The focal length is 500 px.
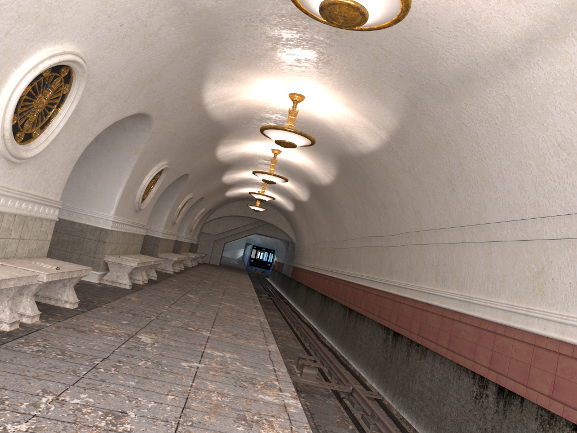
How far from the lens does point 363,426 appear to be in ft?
24.8

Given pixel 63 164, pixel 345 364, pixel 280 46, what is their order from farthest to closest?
pixel 345 364, pixel 280 46, pixel 63 164

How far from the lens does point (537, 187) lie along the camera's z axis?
17.4ft

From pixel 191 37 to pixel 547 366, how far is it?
211 inches

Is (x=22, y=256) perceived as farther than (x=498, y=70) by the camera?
Yes

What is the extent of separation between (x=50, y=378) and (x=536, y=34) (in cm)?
468

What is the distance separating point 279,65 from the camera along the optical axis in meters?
7.51

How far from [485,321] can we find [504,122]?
2.53m

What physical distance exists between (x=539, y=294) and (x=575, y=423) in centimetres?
136

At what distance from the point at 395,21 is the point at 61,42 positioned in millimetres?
2951

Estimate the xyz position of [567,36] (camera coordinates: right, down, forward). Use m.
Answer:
(2.26, -1.46, 4.05)

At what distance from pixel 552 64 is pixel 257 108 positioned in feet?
20.4

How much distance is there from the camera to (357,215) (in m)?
13.1

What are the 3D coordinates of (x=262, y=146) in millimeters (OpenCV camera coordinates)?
(-704, -1869, 13422)

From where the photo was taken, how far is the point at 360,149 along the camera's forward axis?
9.89 meters

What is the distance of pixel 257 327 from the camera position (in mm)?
7924

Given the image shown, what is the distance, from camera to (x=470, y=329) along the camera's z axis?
21.9ft

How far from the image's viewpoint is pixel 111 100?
625 cm

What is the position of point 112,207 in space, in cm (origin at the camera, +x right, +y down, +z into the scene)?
(-318, -16, 905)

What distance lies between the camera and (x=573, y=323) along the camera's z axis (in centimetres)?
470

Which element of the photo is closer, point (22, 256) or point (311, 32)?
point (22, 256)

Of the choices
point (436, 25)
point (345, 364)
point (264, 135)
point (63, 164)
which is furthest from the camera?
point (345, 364)

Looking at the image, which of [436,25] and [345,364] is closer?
[436,25]
